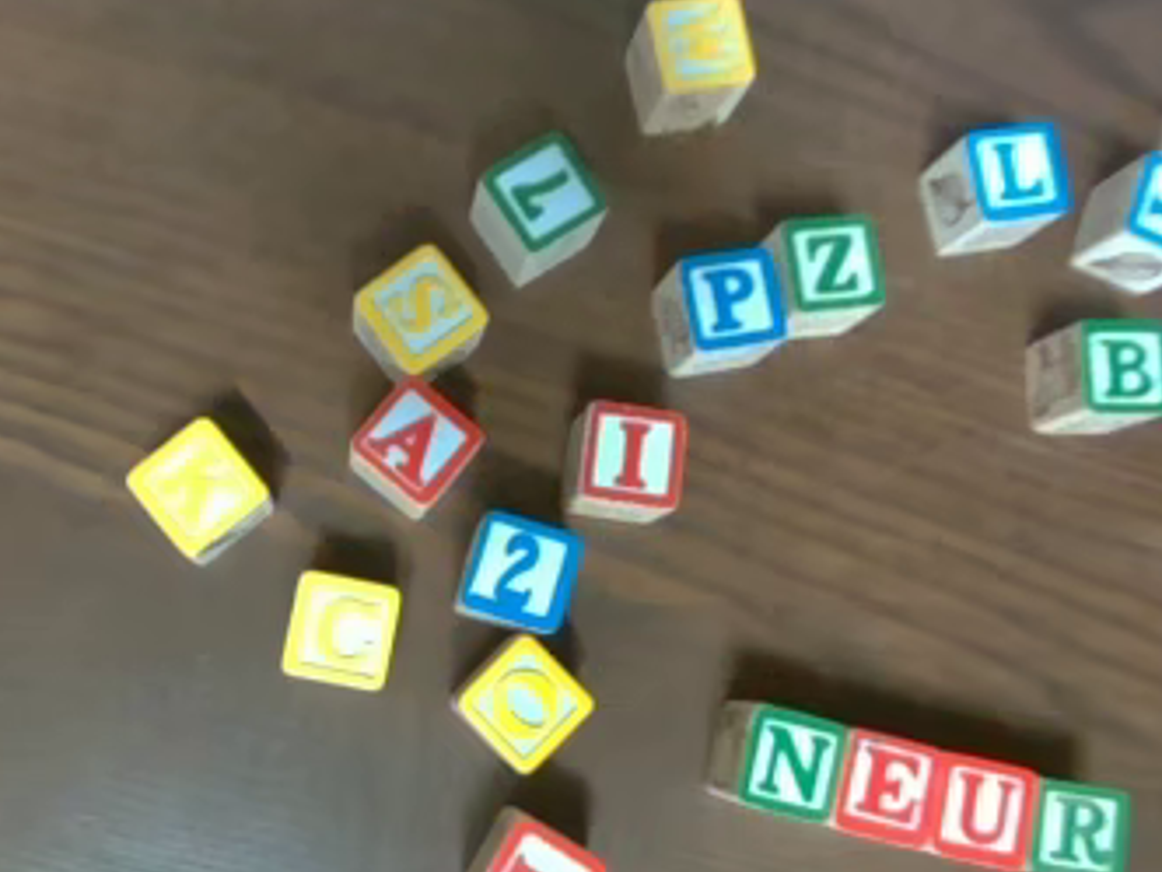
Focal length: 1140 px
Question: Consider two statements: the blue-lettered cube at [722, 299] is to the right of the yellow block at [519, 702], and the blue-lettered cube at [722, 299] is to the left of the yellow block at [519, 702]. Which statement holds, the first claim or the second claim?
Answer: the first claim

Question: Project the centers of the yellow block at [519, 702] and the blue-lettered cube at [722, 299] onto the image's horizontal axis. Which end of the resulting interval, left or right, comes from the yellow block at [519, 702]?
Answer: left

